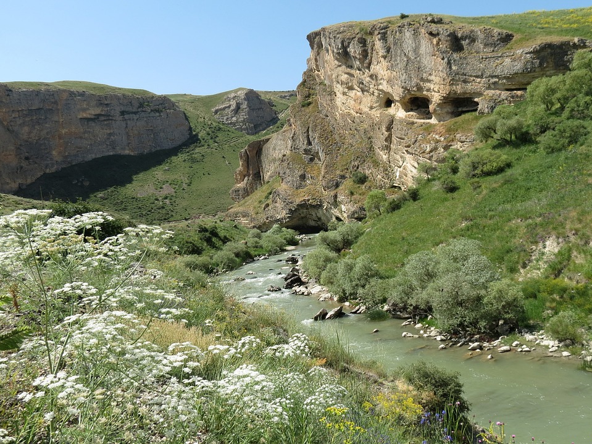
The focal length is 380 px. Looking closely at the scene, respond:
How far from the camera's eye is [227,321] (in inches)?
367

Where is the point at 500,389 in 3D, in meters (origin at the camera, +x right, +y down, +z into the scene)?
(5.27, 4.32, 9.48)

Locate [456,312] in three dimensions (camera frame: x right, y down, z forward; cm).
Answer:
(590, 330, 1359)

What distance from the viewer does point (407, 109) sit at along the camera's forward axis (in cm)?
4546

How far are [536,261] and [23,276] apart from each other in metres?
16.9

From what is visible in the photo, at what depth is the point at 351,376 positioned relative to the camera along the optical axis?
7.99 metres

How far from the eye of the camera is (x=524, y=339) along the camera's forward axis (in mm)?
12162

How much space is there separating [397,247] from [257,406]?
20946 mm

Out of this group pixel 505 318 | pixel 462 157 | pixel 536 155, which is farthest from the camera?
pixel 462 157

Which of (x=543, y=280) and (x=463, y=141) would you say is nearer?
(x=543, y=280)

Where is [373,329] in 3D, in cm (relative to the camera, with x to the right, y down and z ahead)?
(331, 455, 1599)

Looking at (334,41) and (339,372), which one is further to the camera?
(334,41)

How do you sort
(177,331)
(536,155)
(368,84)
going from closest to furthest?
1. (177,331)
2. (536,155)
3. (368,84)

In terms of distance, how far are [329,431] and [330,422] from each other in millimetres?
104

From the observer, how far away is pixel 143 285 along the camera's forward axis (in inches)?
304

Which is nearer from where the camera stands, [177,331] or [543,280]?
[177,331]

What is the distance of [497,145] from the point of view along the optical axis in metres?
27.7

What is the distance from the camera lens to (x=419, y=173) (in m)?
35.3

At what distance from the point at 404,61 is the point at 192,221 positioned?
4055 cm

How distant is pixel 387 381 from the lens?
8.65m

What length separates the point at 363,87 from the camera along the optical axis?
176 ft

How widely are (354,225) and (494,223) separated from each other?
1637cm

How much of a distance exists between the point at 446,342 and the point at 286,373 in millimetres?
9989
